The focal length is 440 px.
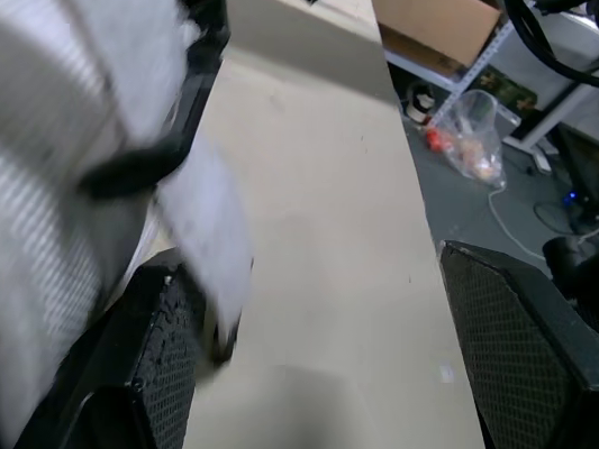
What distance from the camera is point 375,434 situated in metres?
0.11

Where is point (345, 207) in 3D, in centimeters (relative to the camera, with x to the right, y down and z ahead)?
(1.7, -0.6, 16.8)

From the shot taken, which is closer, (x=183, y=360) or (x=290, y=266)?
(x=183, y=360)

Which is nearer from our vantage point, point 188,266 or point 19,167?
point 19,167

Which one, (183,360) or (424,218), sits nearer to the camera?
(183,360)

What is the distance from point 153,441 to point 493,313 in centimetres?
5.8

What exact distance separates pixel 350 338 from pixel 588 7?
24.5 cm

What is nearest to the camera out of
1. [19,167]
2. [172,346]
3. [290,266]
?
[19,167]

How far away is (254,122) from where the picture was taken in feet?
0.58

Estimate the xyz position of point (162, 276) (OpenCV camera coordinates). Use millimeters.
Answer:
(-23, 9, 73)

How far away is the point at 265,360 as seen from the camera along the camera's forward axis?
0.11 meters

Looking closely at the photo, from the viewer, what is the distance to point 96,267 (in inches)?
2.56

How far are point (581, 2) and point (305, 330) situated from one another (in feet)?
0.80

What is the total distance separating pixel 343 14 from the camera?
0.964 ft

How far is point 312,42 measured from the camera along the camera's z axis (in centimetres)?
24.7

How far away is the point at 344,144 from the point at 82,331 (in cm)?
15.0

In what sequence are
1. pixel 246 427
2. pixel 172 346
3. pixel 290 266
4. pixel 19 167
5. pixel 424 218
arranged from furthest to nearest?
pixel 424 218 > pixel 290 266 > pixel 246 427 > pixel 172 346 > pixel 19 167

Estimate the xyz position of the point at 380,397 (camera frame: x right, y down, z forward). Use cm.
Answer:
(2.2, 4.7, 12.0)

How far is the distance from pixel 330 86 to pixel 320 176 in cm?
7.2

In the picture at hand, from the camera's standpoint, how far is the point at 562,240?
22.79 inches

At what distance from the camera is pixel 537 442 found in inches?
2.53

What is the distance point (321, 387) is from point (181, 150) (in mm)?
75

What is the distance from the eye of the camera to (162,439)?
0.07m
